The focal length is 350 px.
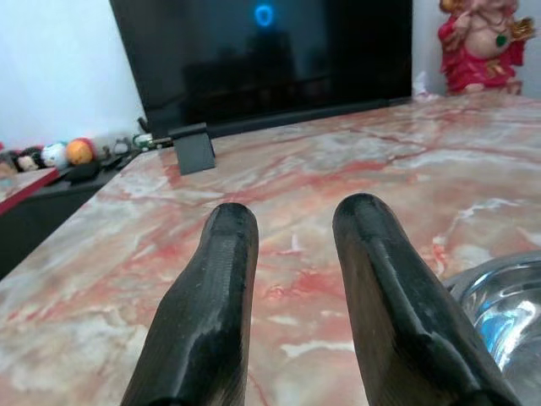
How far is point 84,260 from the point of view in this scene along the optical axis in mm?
406

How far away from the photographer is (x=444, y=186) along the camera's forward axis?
416 millimetres

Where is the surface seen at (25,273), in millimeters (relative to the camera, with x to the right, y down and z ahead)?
(-293, 85, 404)

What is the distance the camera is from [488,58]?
1245 mm

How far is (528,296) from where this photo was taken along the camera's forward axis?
0.187 m

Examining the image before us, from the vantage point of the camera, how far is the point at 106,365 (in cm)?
25.3

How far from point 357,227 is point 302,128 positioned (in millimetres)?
720

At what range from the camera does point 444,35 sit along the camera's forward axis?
1.239 meters

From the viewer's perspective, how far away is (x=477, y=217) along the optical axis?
343mm

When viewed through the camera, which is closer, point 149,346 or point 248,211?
point 149,346

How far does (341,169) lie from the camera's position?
0.519m

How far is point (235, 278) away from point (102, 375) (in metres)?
0.239

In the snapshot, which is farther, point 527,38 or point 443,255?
point 527,38

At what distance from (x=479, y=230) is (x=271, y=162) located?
0.357 m

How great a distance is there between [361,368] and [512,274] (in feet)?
0.486

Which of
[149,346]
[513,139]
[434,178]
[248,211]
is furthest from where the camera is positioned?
[513,139]

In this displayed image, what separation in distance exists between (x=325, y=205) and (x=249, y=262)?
0.352 m

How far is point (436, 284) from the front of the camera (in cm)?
6.5

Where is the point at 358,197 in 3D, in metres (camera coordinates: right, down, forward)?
(0.026, -0.001, 0.104)

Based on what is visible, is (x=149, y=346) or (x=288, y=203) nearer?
(x=149, y=346)

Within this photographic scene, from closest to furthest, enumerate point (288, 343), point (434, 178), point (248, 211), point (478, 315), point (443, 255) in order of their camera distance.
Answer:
point (248, 211) < point (478, 315) < point (288, 343) < point (443, 255) < point (434, 178)

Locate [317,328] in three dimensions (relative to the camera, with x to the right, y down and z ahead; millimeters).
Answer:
(32, 93, 252)

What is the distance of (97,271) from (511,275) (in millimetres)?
378
